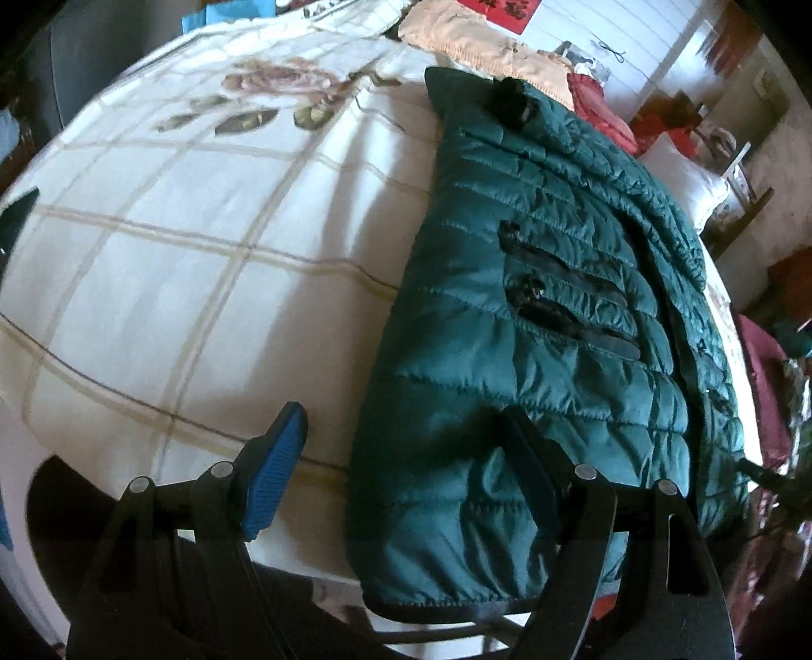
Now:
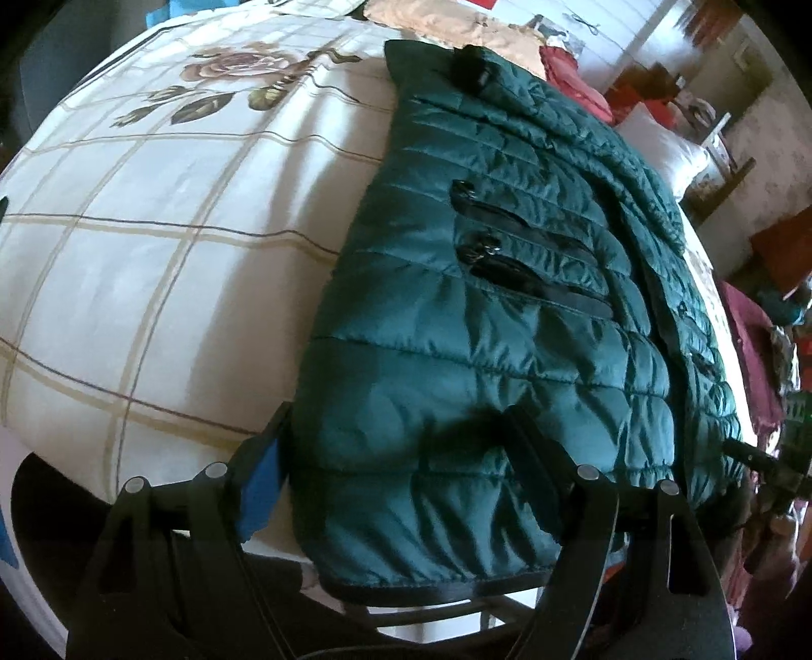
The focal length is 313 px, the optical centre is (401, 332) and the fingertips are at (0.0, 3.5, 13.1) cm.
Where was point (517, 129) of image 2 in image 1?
[556, 166]
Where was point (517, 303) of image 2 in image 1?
[559, 345]
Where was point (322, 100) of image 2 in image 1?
[367, 125]
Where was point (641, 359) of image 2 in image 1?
[664, 397]
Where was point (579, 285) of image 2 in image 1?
[612, 326]
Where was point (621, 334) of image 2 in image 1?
[648, 374]
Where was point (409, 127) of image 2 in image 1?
[457, 162]
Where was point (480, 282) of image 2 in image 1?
[527, 324]
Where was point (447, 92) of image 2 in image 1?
[489, 125]
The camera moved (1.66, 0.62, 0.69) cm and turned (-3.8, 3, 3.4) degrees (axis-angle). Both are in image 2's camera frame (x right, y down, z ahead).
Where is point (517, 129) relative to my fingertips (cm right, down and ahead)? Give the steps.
Match in image 1: (556, 166)
Lens distortion: too large to triangulate
Estimated depth ~ 22.7 cm
Right of the camera ~ 10.6 cm
Down from the camera ~ -18.6 cm
Offset = (right, down, depth) - fingertips = (10.6, -18.6, 22.7) - (0.0, 3.5, 13.1) = (10.6, -22.1, 9.6) cm
Between the fingers? no
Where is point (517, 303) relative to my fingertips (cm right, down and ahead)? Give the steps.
Match in image 1: (559, 345)
Lens distortion: too large to triangulate
Estimated depth ~ 13.8 cm
Right of the camera ~ 5.4 cm
Down from the camera ~ -1.4 cm
Offset = (right, down, depth) - fingertips = (5.4, -1.4, 13.8) - (0.0, 3.5, 13.1) = (5.4, -4.9, 0.7) cm
Between the fingers? no
